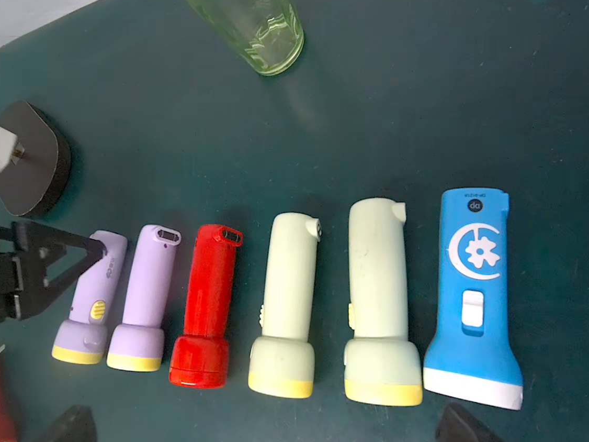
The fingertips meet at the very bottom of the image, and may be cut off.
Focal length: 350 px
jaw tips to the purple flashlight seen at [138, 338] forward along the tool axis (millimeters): 172
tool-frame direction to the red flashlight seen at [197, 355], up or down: down
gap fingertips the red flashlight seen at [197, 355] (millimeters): 189
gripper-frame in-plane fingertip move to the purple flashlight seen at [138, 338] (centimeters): left 10.7 / down 13.2
